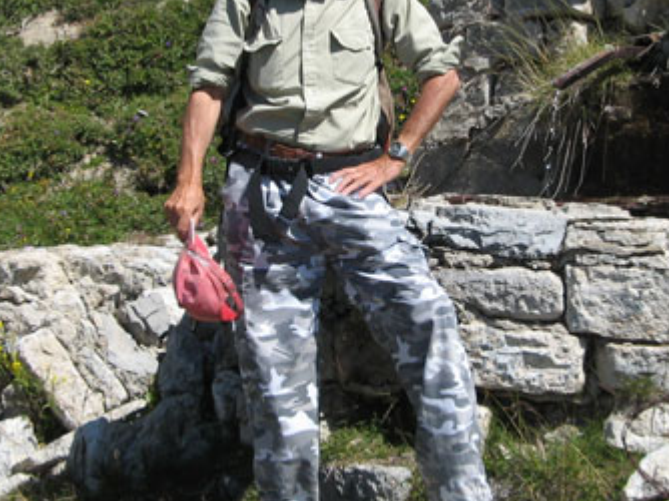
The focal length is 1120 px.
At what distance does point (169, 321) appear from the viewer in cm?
616

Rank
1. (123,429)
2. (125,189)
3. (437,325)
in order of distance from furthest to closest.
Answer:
(125,189) → (123,429) → (437,325)

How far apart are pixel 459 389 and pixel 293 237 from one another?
2.66ft

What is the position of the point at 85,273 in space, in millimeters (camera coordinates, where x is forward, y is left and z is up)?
(6292, 1346, -117)

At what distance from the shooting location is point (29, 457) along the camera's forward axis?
545 centimetres

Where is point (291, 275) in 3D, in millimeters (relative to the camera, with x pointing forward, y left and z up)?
(4136, 152, -88)

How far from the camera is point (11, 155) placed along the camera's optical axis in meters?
11.1

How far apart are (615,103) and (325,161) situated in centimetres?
221

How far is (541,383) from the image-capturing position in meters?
4.50

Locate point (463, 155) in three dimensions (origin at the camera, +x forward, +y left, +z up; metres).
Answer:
(6.18, -0.72, 0.53)

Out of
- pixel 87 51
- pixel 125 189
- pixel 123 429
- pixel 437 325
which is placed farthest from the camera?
pixel 87 51

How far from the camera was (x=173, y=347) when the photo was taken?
210 inches

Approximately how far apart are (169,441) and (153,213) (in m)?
5.20

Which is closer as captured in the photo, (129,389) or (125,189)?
(129,389)

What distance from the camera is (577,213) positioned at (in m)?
4.66

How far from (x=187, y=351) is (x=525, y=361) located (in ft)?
5.32

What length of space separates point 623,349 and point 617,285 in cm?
25

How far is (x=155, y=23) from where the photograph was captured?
41.5 ft

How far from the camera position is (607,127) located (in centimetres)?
572

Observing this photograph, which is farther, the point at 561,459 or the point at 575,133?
the point at 575,133

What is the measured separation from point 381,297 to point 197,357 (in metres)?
1.41

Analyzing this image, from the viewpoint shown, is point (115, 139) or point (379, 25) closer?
point (379, 25)

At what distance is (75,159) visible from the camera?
11.0 meters
